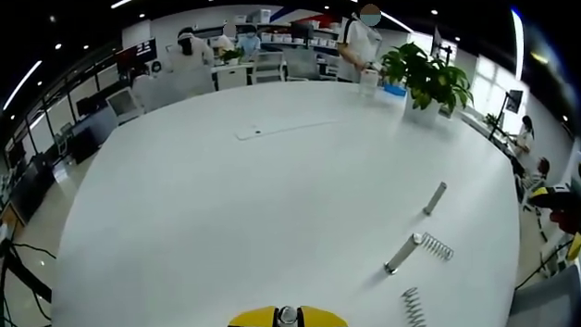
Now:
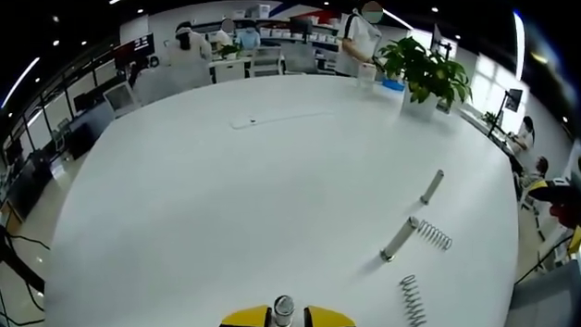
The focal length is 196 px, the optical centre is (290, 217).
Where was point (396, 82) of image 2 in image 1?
[397, 88]
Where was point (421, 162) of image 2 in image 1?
[424, 171]
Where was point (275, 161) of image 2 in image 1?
[280, 174]
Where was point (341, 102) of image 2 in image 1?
[344, 110]
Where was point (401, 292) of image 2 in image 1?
[404, 303]
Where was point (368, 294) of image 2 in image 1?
[372, 306]
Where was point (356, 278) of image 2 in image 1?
[361, 291]
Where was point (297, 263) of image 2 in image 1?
[304, 277]
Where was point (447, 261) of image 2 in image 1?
[448, 271]
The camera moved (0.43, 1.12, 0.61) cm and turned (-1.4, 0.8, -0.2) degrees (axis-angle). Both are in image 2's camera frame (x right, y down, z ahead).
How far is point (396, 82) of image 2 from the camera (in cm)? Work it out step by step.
In image 1: (397, 88)
Lens distortion: too large to triangulate
Depth ~ 97.3 cm
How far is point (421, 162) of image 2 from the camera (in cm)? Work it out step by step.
In image 1: (424, 171)
Lens distortion: too large to triangulate
Depth ~ 32.7 cm
